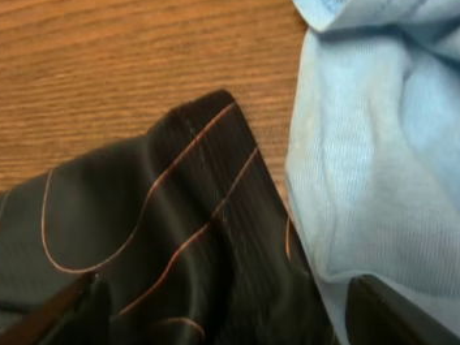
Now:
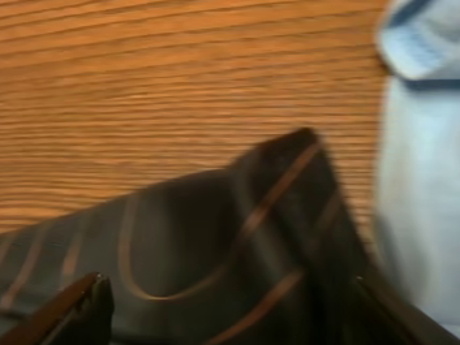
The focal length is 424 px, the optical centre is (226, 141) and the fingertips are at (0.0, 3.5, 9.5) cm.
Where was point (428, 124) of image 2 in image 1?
[337, 75]
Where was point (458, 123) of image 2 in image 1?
[366, 71]
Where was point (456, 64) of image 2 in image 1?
[353, 9]
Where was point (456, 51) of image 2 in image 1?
out of view
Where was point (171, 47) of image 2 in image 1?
[95, 23]
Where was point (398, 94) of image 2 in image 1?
[310, 48]
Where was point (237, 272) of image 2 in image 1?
[146, 238]
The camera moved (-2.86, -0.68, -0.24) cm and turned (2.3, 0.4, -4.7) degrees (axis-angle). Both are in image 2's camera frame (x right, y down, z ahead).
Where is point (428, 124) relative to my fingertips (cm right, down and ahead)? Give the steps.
Same point in image 1: (337, 75)
Lens distortion: small
Without the rotation = (337, 75) rotated by (-2.3, -0.4, 4.7) degrees = (338, 102)
Disparity in x = 338 − 428 = -90 px
Pixels from centre = 338 − 226 = 112 px
Depth = (focal length × move right − pixels from centre × move ahead) / disparity = (424 × (-2.86) − 112 × (-0.24)) / (-90) = (-1212.64 − (-26.88)) / (-90) = -1185.76 / (-90) = 13.2 cm
Right of the camera = (x − centre x) × depth / focal length = (428 − 226) × 13.2 / 424 = 6.3 cm
Down from the camera = (y − centre y) × depth / focal length = (124 − 141) × 13.2 / 424 = -0.5 cm
From the fingertips = (right, down, depth) − fingertips = (6.3, -0.5, 13.2) − (0.0, 3.5, 9.5) = (6.3, -4.0, 3.7) cm
Would the fingertips close on that exact spot? no
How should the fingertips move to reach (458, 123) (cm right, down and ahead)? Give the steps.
Same point in image 1: (366, 71)
Lens distortion: small
Without the rotation = (366, 71) rotated by (-2.3, -0.4, 4.7) degrees = (367, 100)
Disparity in x = 367 − 458 = -91 px
Pixels from centre = 367 − 226 = 141 px
Depth = (focal length × move right − pixels from centre × move ahead) / disparity = (424 × (-2.86) − 141 × (-0.24)) / (-91) = (-1212.64 − (-33.84)) / (-91) = -1178.8 / (-91) = 13.0 cm
Right of the camera = (x − centre x) × depth / focal length = (458 − 226) × 13.0 / 424 = 7.1 cm
Down from the camera = (y − centre y) × depth / focal length = (123 − 141) × 13.0 / 424 = -0.6 cm
From the fingertips = (right, down, depth) − fingertips = (7.1, -0.6, 13.0) − (0.0, 3.5, 9.5) = (7.1, -4.1, 3.5) cm
Would the fingertips close on that exact spot? no
